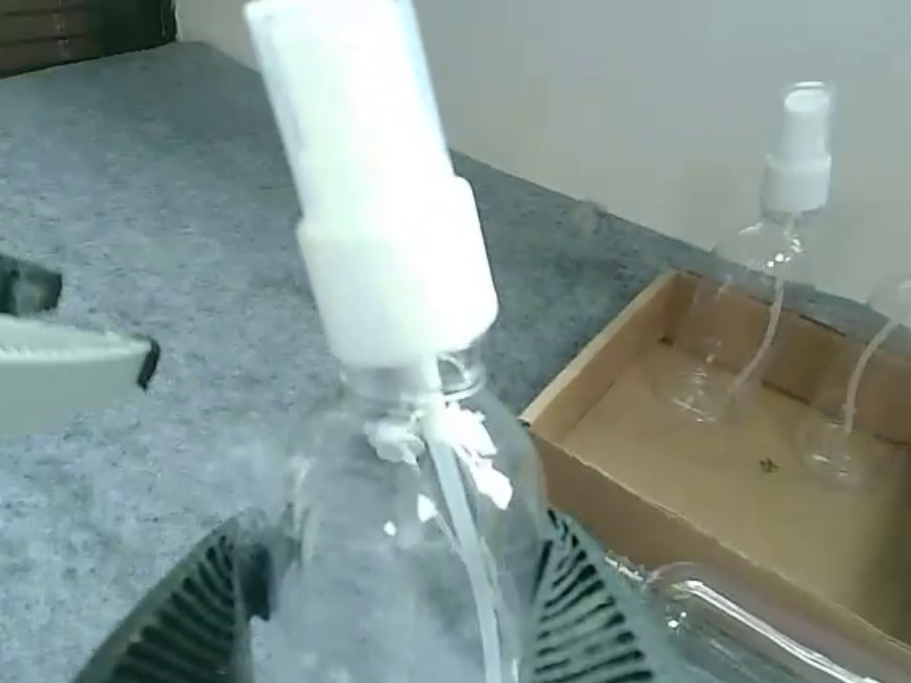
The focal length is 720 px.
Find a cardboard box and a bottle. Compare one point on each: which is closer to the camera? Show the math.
Cardboard box: pixel (667, 487), depth ≈ 30.2 cm
Bottle: pixel (721, 358), depth ≈ 34.6 cm
Comparison: 30.2 < 34.6
Answer: cardboard box
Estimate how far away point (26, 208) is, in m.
0.438
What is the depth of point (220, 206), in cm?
45.6
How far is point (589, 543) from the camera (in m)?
0.109
